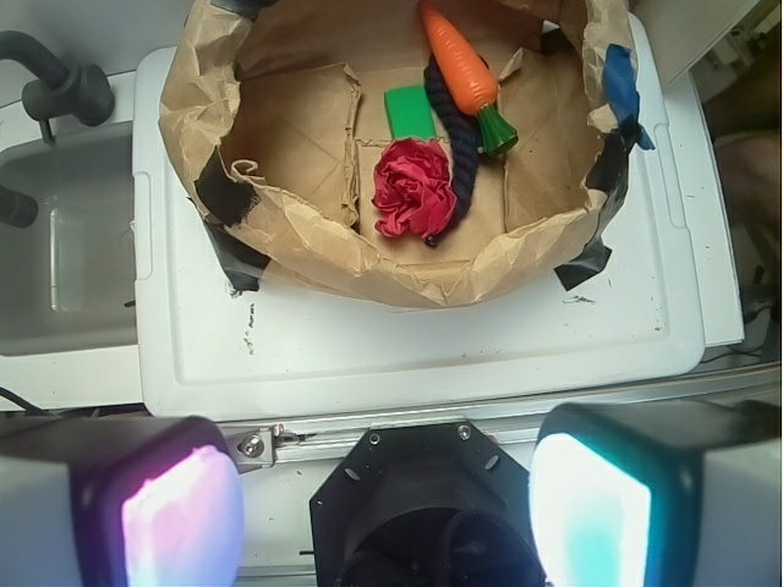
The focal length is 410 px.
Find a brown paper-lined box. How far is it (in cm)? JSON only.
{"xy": [202, 110], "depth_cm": 19.0}
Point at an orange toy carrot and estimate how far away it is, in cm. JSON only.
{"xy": [459, 59], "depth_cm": 26.3}
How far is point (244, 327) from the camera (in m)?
0.291
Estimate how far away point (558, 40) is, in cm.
28.0
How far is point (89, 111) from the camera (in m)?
0.310
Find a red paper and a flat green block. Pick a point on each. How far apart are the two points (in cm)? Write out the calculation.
Red paper: pixel (416, 188), depth ≈ 23.7 cm
Flat green block: pixel (410, 110), depth ≈ 28.1 cm
Difference in the image plane ≈ 6.8 cm
Depth difference = 28.1 − 23.7 = 4.4 cm
Total distance = √(difference in the image plane² + depth difference²) = √(6.8² + 4.4²) = 8.1 cm
